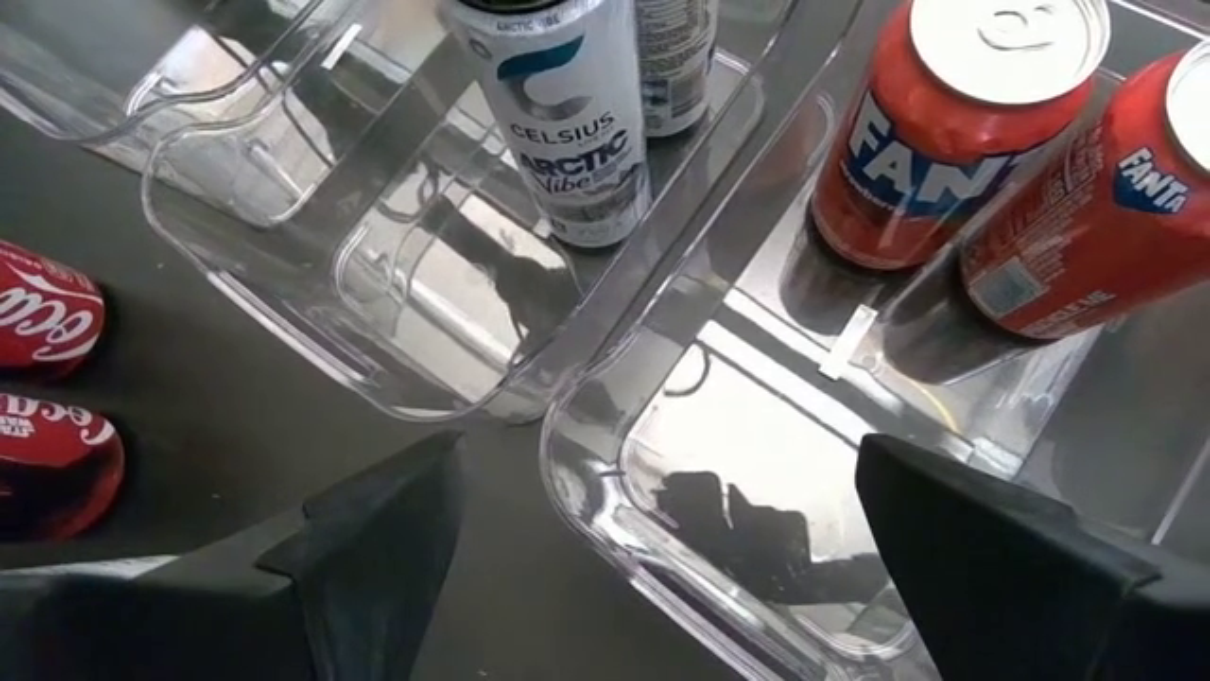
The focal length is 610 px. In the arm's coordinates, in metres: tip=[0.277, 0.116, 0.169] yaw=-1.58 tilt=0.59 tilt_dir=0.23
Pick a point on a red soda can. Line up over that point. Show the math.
Red soda can: at (51, 303)
Going straight down, the gripper lands at: (692, 465)
Error right in the picture ~ -0.313 m
Error up in the picture ~ 0.079 m
Picture right, in the arm's axes = (cos(yaw), sin(yaw)) = (cos(-1.58), sin(-1.58)) = (-0.009, -1.000)
Picture up, in the arm's axes = (-sin(yaw), cos(yaw)) = (1.000, -0.009)
Move = error right * picture right + error up * picture up = -0.313 * (-0.009, -1.000) + 0.079 * (1.000, -0.009) = (0.082, 0.312) m
New position = tip + move = (0.277, 0.116) + (0.082, 0.312) = (0.359, 0.428) m
Length of the move = sqrt(0.082**2 + 0.312**2) = 0.323 m
Lined up to begin with (within 0.02 m)? 0.323 >= 0.02, so no
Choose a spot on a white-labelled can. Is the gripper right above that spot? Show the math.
White-labelled can: at (674, 110)
Going straight down, the gripper lands at: (692, 465)
Error right in the picture ~ -0.003 m
Error up in the picture ~ 0.169 m
Picture right, in the arm's axes = (cos(yaw), sin(yaw)) = (cos(-1.58), sin(-1.58)) = (-0.009, -1.000)
Picture up, in the arm's axes = (-sin(yaw), cos(yaw)) = (1.000, -0.009)
Move = error right * picture right + error up * picture up = -0.003 * (-0.009, -1.000) + 0.169 * (1.000, -0.009) = (0.169, 0.001) m
New position = tip + move = (0.277, 0.116) + (0.169, 0.001) = (0.446, 0.117) m
Length of the move = sqrt(0.169**2 + 0.001**2) = 0.169 m
Lined up (within 0.02 m)? 0.169 >= 0.02, so no
